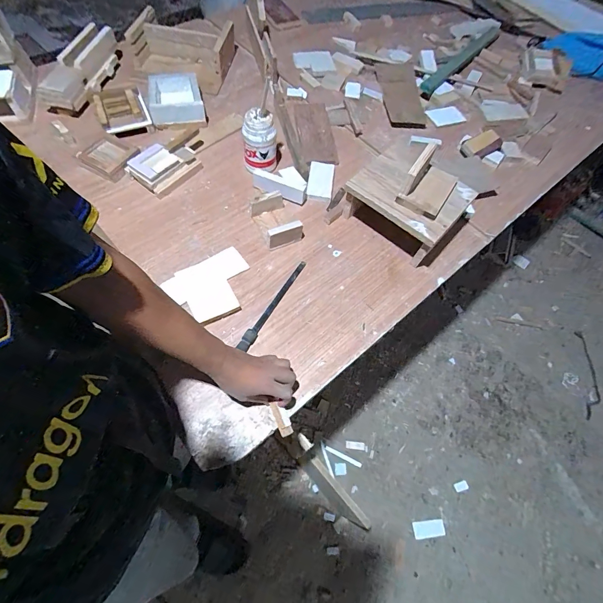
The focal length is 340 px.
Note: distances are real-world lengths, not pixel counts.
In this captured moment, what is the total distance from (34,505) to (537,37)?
180.4 cm

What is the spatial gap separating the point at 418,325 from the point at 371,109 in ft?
3.092

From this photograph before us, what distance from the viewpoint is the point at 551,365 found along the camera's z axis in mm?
1483

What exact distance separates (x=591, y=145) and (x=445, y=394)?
3.138 ft

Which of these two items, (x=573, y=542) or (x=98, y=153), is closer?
(x=98, y=153)

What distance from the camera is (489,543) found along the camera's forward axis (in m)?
1.160

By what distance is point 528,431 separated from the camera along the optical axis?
1339mm

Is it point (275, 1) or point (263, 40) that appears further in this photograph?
point (275, 1)

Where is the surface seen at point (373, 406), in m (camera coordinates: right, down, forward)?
(0.283, 0.412, 1.355)

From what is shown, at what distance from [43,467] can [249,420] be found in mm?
349

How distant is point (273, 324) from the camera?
68.0cm

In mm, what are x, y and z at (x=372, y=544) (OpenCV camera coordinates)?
(238, 811, 1146)

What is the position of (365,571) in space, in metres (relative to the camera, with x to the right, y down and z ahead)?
(0.207, 0.879, 1.116)

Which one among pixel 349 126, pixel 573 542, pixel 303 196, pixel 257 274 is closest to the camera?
pixel 257 274

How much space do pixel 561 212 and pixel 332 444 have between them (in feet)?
5.702

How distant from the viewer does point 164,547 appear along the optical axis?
582mm

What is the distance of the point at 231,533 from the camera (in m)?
1.146

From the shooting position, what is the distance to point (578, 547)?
1160 mm

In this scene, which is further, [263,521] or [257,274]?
[263,521]

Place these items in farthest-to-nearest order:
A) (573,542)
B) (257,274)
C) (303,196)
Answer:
(573,542), (303,196), (257,274)

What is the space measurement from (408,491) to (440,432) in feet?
0.832

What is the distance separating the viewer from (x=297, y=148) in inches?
34.90

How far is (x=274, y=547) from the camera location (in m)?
1.143
